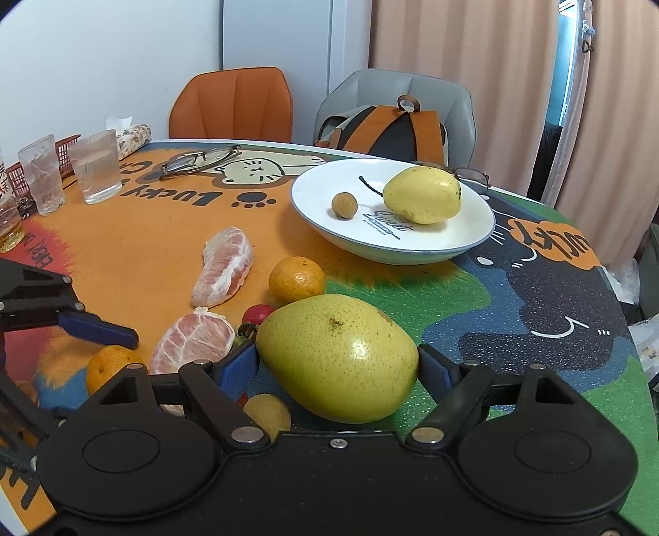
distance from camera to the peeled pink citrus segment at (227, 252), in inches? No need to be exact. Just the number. 9
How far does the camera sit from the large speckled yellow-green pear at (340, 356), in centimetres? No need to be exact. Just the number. 11
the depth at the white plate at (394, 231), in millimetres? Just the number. 300
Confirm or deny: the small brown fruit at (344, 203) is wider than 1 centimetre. yep
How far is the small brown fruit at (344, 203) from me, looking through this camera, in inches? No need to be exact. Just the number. 12
